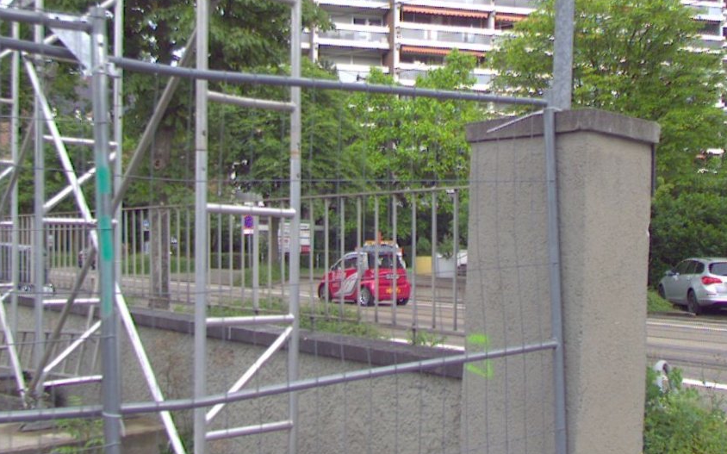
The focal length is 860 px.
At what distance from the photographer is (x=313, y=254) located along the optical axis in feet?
15.7

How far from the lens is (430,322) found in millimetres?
4093

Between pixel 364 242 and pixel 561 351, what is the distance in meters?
9.62

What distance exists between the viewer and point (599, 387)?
270 inches

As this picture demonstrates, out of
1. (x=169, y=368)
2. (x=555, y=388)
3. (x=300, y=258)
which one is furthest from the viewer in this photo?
(x=555, y=388)

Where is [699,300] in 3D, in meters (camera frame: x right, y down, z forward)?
(8.83, 1.86, 22.58)

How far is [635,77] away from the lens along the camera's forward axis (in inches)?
1047

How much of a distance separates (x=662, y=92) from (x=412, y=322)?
86.2 feet

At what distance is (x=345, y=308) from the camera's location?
4.56 meters

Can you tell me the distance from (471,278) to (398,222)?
0.75m

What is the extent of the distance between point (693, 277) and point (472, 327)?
70.1ft

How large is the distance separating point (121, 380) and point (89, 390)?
1.30 metres

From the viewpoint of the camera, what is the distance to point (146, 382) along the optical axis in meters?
6.01

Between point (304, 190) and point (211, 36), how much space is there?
83 cm

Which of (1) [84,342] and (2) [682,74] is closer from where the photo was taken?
(1) [84,342]

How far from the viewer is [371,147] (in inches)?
2139

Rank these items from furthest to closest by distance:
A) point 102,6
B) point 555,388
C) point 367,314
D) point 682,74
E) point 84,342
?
point 682,74 > point 555,388 > point 84,342 > point 367,314 > point 102,6

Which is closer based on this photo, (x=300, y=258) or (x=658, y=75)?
(x=300, y=258)

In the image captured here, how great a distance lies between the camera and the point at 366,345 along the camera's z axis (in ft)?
13.6

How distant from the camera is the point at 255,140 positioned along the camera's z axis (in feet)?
136

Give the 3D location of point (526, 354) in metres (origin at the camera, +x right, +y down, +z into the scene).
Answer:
(2.47, 1.87, 12.97)

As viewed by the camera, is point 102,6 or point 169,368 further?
point 169,368

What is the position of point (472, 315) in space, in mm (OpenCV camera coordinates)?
(451, 356, 3542)
